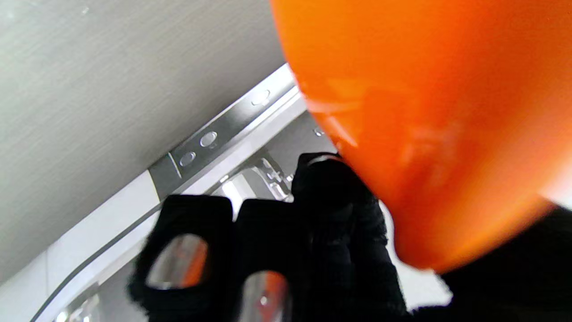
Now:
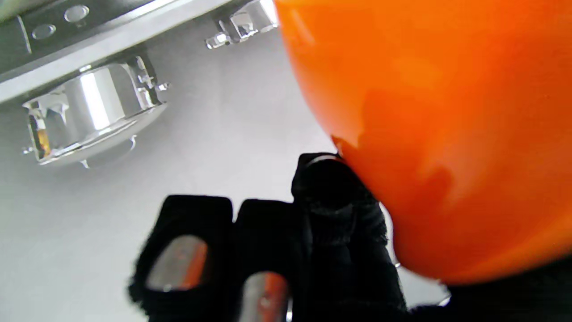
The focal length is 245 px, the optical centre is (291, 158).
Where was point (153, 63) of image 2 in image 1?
[276, 160]
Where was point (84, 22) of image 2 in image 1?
[215, 144]
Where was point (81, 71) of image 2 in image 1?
[221, 182]
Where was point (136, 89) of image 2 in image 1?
[269, 185]
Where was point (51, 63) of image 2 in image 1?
[197, 181]
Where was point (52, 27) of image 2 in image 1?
[193, 154]
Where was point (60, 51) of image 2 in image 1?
[202, 170]
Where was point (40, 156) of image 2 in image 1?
hidden
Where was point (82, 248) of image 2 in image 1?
out of view
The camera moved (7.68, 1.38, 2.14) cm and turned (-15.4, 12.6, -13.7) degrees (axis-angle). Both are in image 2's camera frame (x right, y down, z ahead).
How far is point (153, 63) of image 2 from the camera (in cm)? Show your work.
Match in image 1: (276, 160)
Lens distortion: small
With the camera's turn undone = (276, 160) rotated by (15.4, -12.6, 13.7) degrees = (227, 81)
Disparity in x = 227 − 153 = 74 px
Pixels from centre = 227 − 291 = -64 px
Depth = (focal length × move right − pixels from centre × move ahead) ÷ disparity = (245 × 7.68 − (-64) × 2.14) ÷ 74 = (1881.6 − (-136.96)) ÷ 74 = 2018.56 ÷ 74 = 27.3 cm
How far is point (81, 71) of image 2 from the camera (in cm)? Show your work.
Match in image 1: (221, 182)
Lens distortion: small
With the camera's turn undone = (221, 182) rotated by (15.4, -12.6, 13.7) degrees = (160, 89)
Disparity in x = 160 − 81 = 79 px
Pixels from centre = 160 − 291 = -131 px
Depth = (focal length × move right − pixels from centre × move ahead) ÷ disparity = (245 × 7.68 − (-131) × 2.14) ÷ 79 = (1881.6 − (-280.34)) ÷ 79 = 2161.94 ÷ 79 = 27.4 cm
